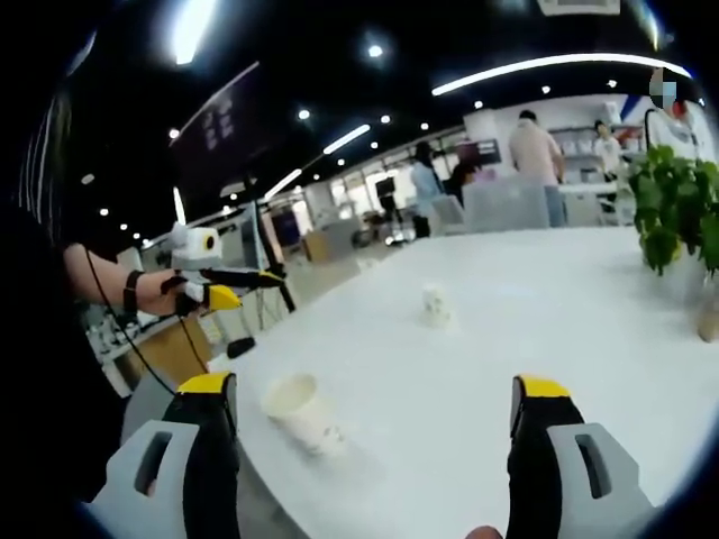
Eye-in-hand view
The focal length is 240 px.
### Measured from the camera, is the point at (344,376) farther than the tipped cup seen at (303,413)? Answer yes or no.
yes

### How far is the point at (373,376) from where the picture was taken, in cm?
Roughly 37.2 centimetres from the viewpoint.

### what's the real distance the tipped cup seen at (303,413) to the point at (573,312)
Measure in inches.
Best guess: 18.4 inches.

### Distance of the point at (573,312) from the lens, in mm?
Its depth is about 324 millimetres.

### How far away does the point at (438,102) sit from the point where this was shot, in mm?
I'd estimate 3653 millimetres.

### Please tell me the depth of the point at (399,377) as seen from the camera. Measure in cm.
Looks like 35.2 centimetres.

